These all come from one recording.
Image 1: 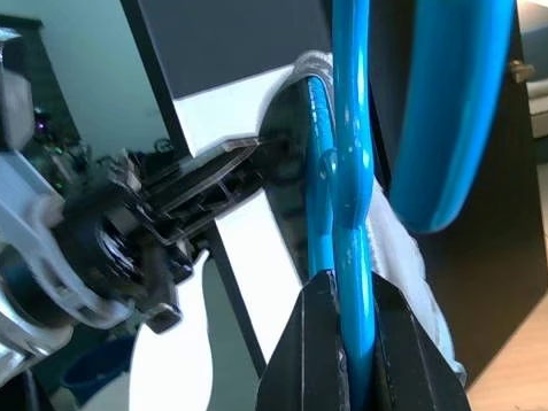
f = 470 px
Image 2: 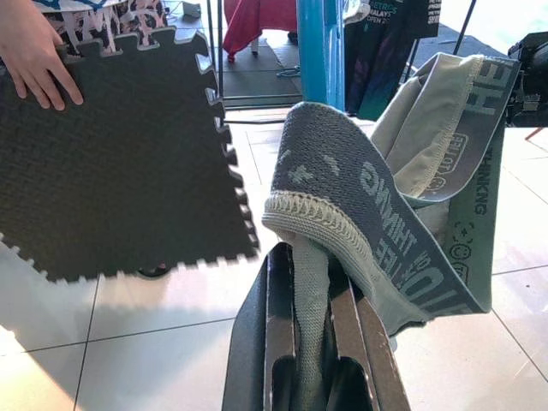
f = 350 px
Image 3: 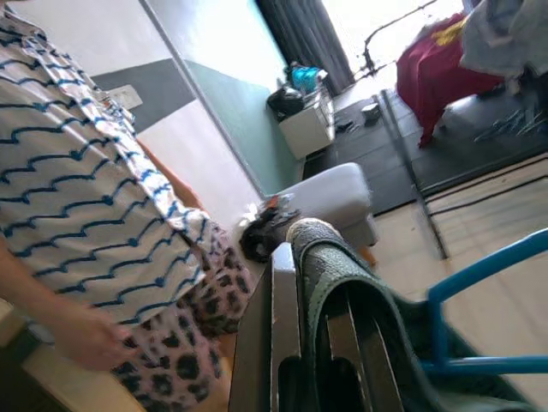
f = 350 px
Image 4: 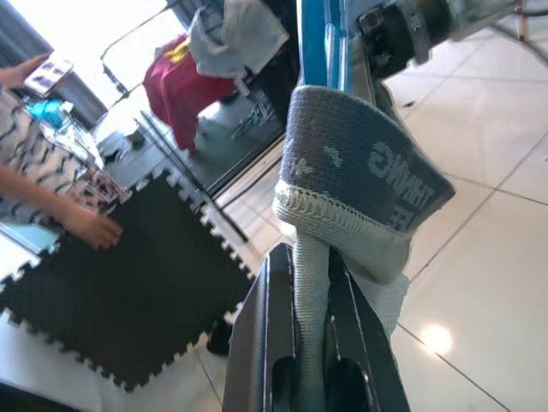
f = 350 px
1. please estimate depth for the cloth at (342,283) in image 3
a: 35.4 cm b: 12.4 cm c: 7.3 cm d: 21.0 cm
c: 7.3 cm
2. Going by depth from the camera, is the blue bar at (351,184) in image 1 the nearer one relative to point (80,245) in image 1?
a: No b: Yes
b: Yes
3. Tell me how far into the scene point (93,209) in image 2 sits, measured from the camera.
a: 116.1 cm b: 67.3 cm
b: 67.3 cm
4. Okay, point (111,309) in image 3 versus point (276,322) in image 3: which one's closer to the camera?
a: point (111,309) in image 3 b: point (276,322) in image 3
b: point (276,322) in image 3
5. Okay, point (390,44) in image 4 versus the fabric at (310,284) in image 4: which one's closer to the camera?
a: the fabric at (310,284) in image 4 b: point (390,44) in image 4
a: the fabric at (310,284) in image 4
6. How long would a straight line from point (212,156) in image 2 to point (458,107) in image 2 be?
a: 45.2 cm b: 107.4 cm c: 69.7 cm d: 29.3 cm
a: 45.2 cm
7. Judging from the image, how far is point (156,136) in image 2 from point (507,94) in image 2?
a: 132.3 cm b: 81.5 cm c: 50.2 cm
c: 50.2 cm
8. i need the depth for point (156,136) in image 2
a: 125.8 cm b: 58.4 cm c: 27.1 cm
b: 58.4 cm
